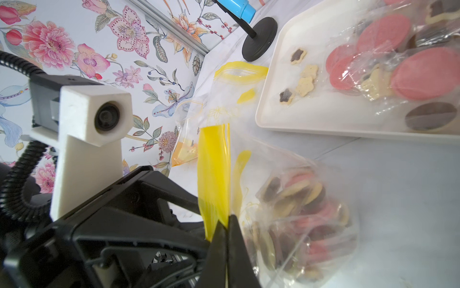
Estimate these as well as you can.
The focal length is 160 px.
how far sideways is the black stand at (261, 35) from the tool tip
90 millimetres to the right
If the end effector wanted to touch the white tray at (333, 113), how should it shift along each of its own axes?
151 millimetres to the right / 16 millimetres up / 157 millimetres forward
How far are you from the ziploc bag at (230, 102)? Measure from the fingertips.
approximately 387 millimetres
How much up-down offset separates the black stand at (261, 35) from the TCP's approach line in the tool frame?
123 millimetres up
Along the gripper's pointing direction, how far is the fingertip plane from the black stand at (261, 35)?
approximately 419 millimetres
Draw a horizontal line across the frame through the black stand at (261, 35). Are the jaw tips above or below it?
below
